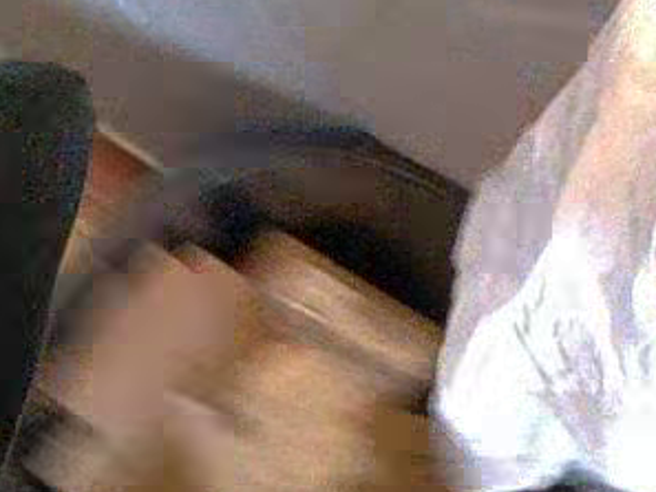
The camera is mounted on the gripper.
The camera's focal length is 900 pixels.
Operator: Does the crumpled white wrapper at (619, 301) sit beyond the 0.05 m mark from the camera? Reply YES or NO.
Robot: YES
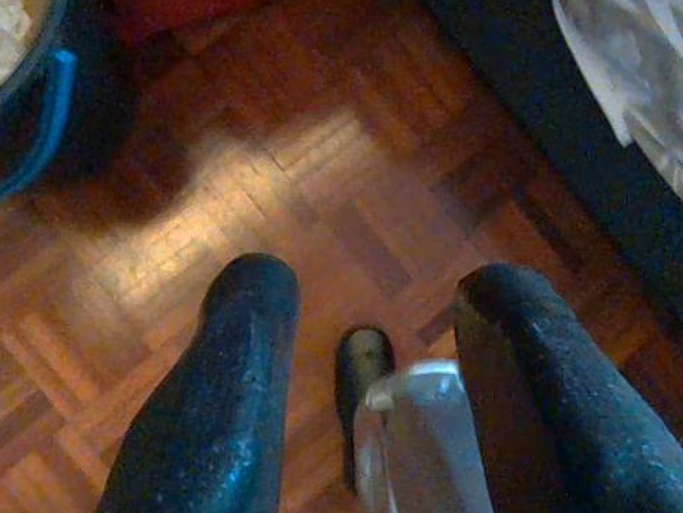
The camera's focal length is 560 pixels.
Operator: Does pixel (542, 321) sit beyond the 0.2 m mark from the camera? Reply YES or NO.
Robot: NO
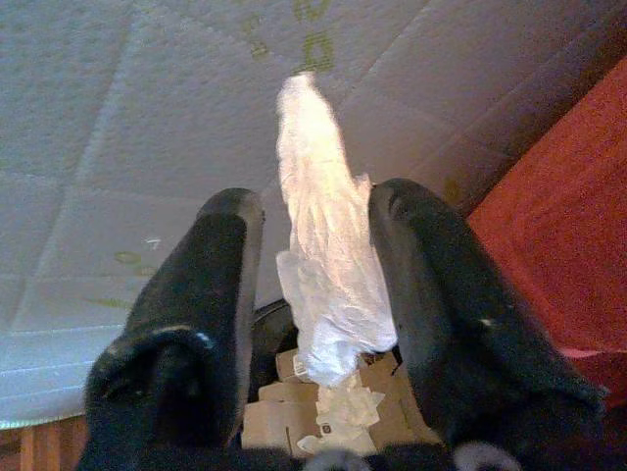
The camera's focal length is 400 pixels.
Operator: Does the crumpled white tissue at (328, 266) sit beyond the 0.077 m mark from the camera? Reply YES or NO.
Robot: YES
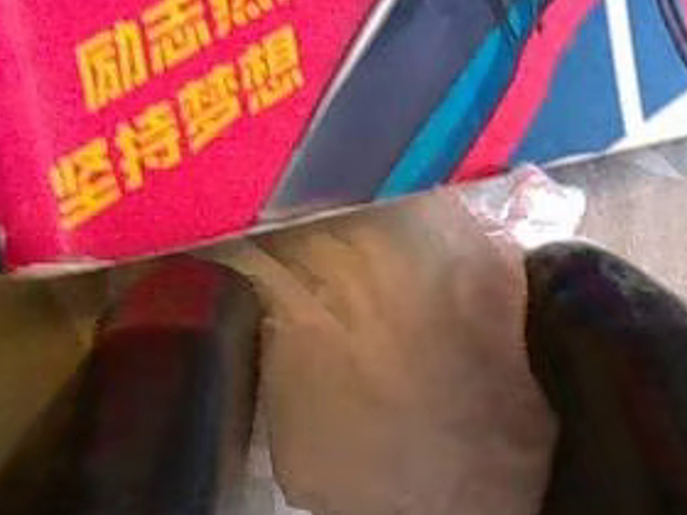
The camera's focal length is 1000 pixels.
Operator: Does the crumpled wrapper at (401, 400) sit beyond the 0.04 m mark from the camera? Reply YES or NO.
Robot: YES
